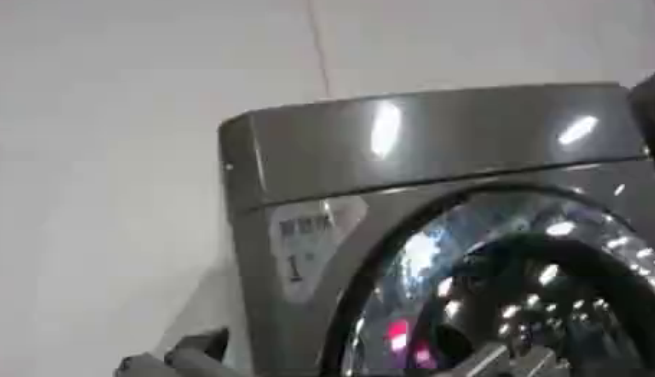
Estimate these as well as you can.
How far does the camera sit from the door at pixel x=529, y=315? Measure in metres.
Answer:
~0.654 metres
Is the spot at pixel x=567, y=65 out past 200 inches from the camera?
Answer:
No
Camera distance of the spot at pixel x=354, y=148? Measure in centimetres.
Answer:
~65.0 centimetres
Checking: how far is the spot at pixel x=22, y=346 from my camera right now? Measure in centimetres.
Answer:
~109.1 centimetres
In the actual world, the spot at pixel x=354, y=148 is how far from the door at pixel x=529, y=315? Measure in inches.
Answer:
~13.2 inches
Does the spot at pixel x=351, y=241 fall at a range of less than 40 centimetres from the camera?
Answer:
No
